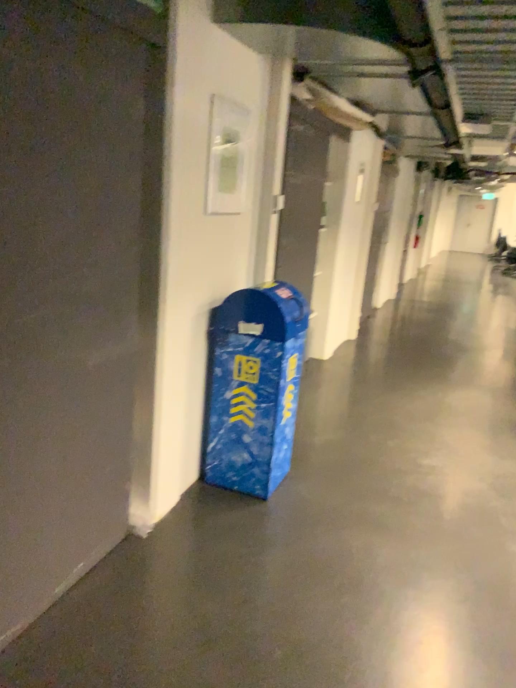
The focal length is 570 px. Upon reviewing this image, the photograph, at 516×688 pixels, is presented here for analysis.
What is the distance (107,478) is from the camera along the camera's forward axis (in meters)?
2.39

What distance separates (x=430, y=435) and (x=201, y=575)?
7.30ft

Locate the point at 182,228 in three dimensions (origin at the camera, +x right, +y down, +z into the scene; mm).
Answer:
(-329, -479, 2545)

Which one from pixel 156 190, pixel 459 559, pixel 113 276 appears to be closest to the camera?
pixel 113 276

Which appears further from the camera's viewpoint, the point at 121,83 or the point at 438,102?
the point at 438,102

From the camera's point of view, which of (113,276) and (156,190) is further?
(156,190)

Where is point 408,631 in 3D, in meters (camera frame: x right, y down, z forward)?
(0.57, 1.10, 2.14)

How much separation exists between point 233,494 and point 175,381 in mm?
707

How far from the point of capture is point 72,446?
6.87ft

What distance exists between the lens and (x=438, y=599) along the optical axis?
7.65ft

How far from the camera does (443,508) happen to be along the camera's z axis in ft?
10.0

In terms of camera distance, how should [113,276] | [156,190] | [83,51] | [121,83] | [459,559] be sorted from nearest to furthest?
[83,51]
[121,83]
[113,276]
[156,190]
[459,559]

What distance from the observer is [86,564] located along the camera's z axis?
230 cm

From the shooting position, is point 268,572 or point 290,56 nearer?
point 268,572

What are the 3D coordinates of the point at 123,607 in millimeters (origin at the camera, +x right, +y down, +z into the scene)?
(-494, 1004, 2125)

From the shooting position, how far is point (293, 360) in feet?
10.00

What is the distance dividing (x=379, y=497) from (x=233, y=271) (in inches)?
57.6

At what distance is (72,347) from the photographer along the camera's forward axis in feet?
6.56

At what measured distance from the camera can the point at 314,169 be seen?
4367mm

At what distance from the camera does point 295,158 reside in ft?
13.3

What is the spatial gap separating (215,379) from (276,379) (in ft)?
1.03

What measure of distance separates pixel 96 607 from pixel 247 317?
1.39 m

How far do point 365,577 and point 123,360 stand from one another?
1.37 m
